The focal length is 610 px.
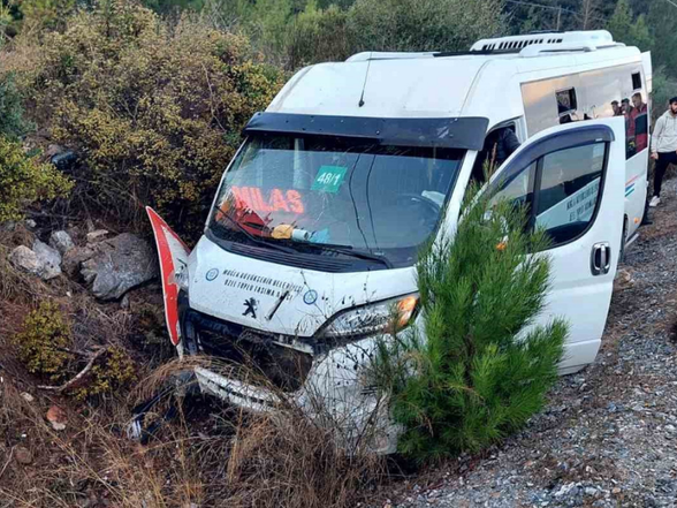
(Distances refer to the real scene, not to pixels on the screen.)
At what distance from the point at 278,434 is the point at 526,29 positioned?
32.5 m

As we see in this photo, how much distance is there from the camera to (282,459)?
3598 mm

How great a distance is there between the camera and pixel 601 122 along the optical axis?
452 centimetres

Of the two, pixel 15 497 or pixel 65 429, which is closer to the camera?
pixel 15 497

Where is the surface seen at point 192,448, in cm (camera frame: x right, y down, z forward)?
(-96, 129, 412)

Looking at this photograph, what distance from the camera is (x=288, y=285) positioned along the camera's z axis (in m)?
3.79

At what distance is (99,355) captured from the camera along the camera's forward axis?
195 inches

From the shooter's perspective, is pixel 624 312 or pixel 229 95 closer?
pixel 624 312

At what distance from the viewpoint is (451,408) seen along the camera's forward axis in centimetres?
350

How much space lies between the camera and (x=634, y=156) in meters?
6.76

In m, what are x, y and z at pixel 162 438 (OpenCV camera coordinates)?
(-1.22, 1.28, 4.34)

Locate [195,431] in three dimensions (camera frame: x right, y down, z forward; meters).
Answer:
(-1.01, 1.26, 4.41)

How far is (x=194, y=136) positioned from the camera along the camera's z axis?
22.4ft

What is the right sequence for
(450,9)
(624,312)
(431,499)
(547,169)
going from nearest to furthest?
(431,499) < (547,169) < (624,312) < (450,9)

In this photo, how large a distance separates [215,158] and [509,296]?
4.27m

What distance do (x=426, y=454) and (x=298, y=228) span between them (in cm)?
169

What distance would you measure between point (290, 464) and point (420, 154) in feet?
7.18

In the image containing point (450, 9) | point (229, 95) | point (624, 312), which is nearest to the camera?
point (624, 312)

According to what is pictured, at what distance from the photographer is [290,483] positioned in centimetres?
353

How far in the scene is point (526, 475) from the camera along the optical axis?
3.50 metres

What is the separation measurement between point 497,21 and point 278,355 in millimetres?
14643

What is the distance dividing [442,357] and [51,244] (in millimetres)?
4535

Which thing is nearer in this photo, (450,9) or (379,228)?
(379,228)
